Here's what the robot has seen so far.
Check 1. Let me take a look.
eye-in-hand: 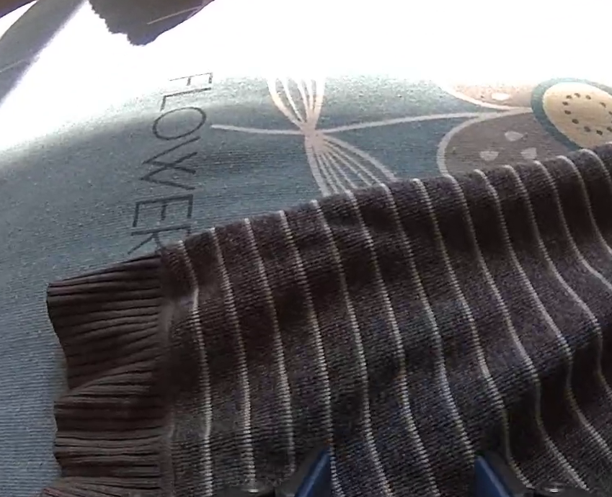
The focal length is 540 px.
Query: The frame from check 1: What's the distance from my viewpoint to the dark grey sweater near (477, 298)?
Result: 0.181 m
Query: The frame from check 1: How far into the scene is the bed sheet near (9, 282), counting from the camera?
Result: 0.230 m
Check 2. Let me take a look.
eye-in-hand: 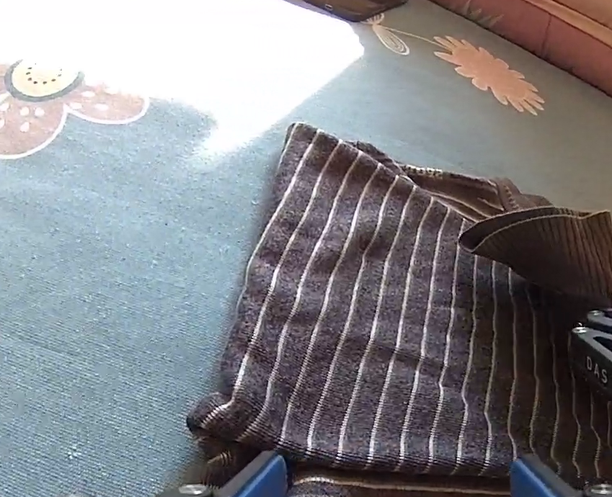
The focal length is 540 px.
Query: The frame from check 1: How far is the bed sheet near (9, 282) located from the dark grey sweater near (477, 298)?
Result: 0.209 m
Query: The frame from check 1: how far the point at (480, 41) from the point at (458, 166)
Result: 0.110 m
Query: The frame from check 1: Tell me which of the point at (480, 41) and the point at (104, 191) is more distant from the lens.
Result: the point at (480, 41)
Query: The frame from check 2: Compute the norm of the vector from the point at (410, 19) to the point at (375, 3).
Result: 0.048 m
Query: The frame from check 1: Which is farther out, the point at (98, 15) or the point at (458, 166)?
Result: the point at (98, 15)
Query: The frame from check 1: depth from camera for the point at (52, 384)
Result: 0.195 m
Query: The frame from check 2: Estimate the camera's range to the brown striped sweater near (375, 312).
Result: 0.278 m
